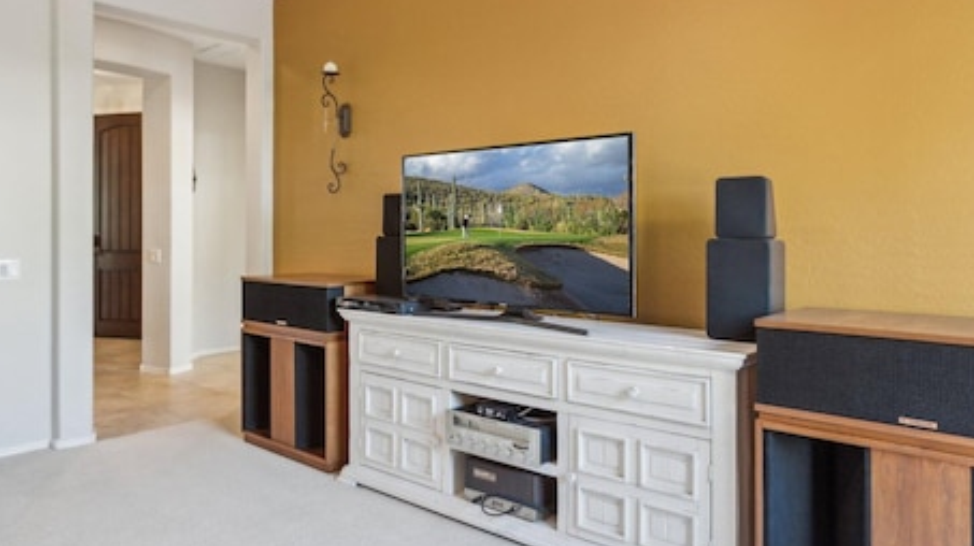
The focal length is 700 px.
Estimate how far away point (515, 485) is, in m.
2.773
